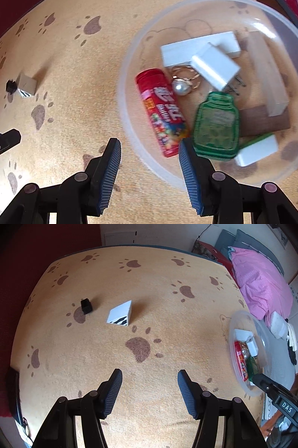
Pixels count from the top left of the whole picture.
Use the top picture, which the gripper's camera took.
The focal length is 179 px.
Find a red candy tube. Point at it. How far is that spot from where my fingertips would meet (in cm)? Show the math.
Where the fingertips would meet: at (152, 145), depth ≈ 12.9 cm
Red candy tube: at (161, 109), depth ≈ 16.9 cm
Forward = object depth - fingertip depth = 16.9 - 12.9 = 4.0 cm
Right of the fingertips ≈ 0.9 cm
Down from the fingertips ≈ -2.4 cm
Total distance = sqrt(forward^2 + right^2 + down^2) = sqrt(4.0^2 + 0.9^2 + (-2.4)^2) = 4.8 cm
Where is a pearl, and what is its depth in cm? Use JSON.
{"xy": [180, 85], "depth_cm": 18.3}
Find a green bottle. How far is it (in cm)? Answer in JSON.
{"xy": [216, 124], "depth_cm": 14.8}
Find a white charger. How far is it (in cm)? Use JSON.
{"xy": [216, 66], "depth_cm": 16.1}
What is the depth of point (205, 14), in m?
0.22
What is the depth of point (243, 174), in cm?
15.2
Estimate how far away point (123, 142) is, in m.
0.20
